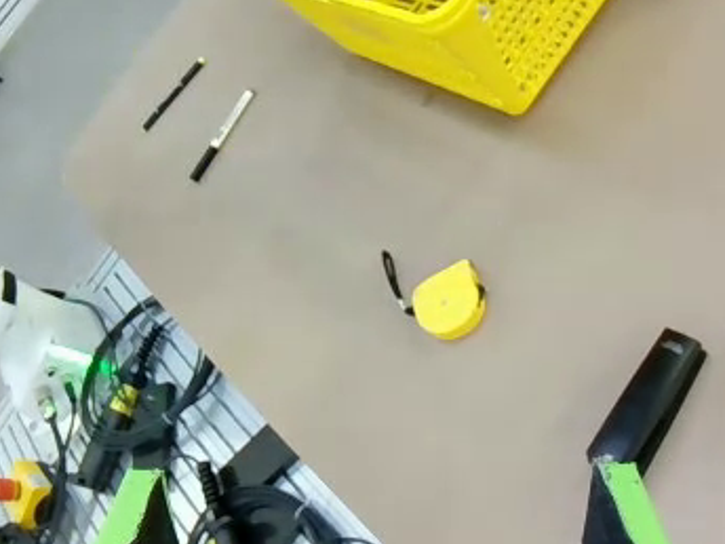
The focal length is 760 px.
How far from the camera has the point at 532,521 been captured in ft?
1.797

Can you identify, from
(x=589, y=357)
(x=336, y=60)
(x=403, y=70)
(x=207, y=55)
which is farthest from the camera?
(x=207, y=55)

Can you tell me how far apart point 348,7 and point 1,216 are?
2.934m

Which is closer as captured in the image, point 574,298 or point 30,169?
point 574,298

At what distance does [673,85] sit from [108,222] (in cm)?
74.0

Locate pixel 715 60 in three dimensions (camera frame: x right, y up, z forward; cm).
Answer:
(31.4, 18.6, 61.4)

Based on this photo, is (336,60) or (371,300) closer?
(371,300)

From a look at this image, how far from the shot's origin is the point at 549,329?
60.6 cm

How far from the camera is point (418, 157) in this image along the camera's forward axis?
2.481 feet

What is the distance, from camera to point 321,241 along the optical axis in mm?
780

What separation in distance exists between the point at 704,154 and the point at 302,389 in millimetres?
418

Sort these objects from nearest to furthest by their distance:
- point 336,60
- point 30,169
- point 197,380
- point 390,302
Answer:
point 390,302, point 336,60, point 197,380, point 30,169

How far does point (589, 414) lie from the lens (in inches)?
21.99

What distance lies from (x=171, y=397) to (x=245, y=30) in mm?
514

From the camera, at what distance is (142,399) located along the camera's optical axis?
101.6 centimetres

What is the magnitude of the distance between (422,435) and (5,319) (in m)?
0.662

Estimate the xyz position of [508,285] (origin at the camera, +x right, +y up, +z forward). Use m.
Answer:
(0.124, -0.012, 0.643)

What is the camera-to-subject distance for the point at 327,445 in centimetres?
67.5

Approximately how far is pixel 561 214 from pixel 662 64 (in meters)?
0.172

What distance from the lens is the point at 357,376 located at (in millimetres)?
689

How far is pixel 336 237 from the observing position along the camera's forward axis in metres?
0.772

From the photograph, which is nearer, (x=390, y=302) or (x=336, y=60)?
(x=390, y=302)

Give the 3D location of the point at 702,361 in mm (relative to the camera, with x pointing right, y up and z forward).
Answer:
(241, -65, 506)
